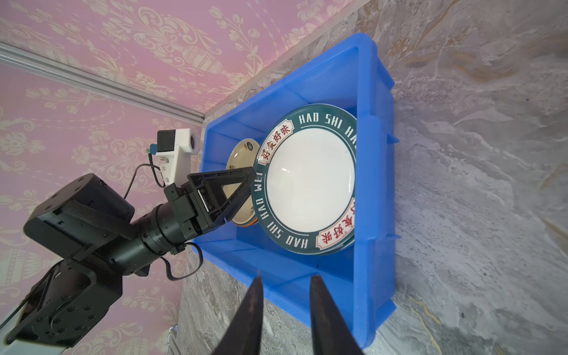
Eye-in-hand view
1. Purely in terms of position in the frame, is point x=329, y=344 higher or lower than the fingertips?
lower
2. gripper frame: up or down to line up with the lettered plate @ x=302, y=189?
down
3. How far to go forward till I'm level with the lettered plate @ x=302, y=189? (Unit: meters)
0.170
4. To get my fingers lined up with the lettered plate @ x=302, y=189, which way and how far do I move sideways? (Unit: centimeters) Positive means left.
-2.6
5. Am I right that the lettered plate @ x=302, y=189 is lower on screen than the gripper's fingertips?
no
